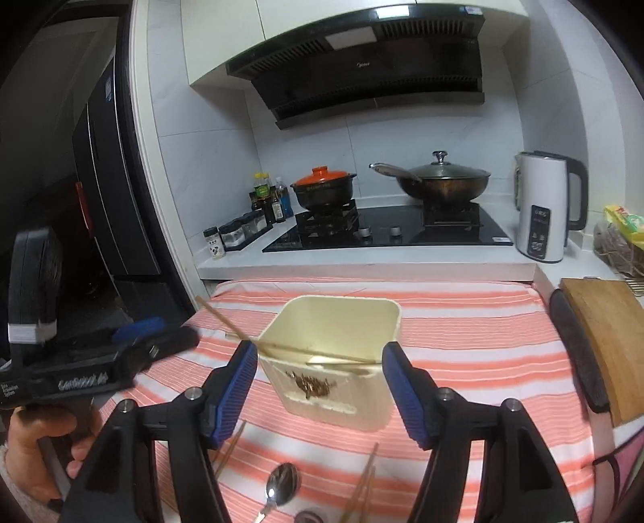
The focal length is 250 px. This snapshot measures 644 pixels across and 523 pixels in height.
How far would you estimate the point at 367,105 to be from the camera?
80.6cm

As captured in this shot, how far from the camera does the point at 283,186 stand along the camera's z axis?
117.8 cm

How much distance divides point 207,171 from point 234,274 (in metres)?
0.46

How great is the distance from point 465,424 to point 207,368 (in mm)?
481

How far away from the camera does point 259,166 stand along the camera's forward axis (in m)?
1.17

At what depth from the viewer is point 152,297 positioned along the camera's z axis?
995mm

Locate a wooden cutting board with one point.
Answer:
(608, 342)

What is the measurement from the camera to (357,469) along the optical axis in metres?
0.23

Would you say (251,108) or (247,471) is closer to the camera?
(247,471)

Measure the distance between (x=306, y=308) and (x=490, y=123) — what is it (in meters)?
1.06

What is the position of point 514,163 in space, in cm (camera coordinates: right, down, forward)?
(84.3, -49.0, 72.0)

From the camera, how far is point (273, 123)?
1.04m

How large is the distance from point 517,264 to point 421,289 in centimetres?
24.8

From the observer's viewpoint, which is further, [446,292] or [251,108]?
[251,108]

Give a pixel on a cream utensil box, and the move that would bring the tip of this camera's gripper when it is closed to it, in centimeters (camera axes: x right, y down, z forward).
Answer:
[342, 325], offset (3.5, 3.3, 22.8)

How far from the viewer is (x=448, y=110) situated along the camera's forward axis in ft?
2.43

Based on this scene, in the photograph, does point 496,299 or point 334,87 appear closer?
point 496,299

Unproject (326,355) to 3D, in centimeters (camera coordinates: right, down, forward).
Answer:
(1.4, 11.9, 37.1)

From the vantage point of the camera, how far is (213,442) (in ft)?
0.20
